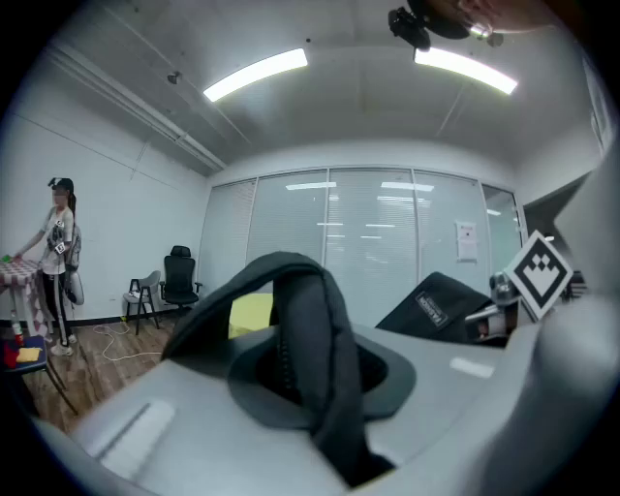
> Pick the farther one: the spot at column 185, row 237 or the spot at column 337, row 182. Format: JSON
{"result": "spot at column 185, row 237"}
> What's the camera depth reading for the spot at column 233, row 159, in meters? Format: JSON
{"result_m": 2.18}
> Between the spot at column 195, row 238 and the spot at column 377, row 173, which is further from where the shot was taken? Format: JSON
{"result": "spot at column 195, row 238"}
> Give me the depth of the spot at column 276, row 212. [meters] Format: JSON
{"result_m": 1.81}
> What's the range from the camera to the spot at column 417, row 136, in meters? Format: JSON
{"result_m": 1.40}
